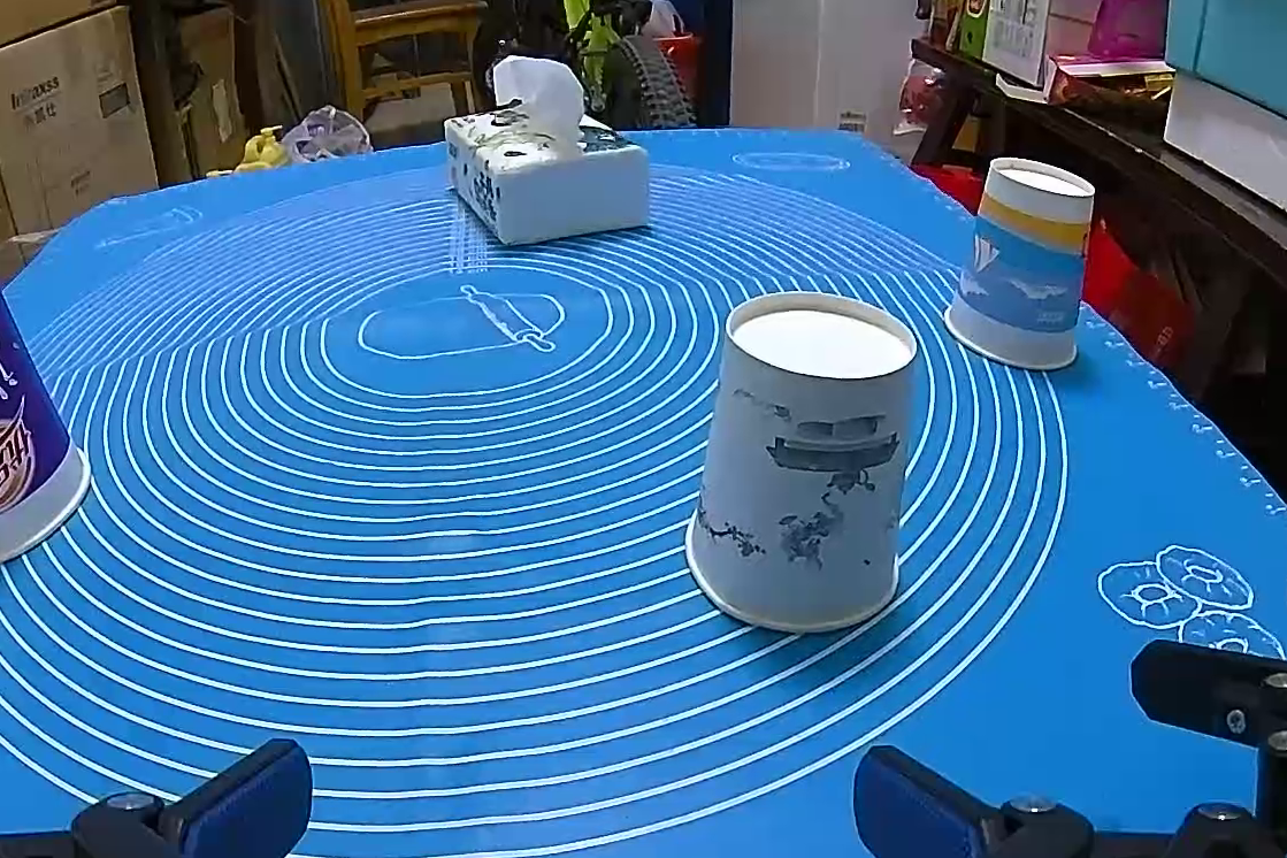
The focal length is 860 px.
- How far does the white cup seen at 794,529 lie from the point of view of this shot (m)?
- 0.223 m
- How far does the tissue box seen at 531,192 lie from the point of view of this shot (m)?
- 0.439 m
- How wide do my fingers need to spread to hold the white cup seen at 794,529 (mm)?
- 53 mm
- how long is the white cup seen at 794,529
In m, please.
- 0.096 m
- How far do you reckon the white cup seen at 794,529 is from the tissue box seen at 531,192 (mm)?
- 299 mm
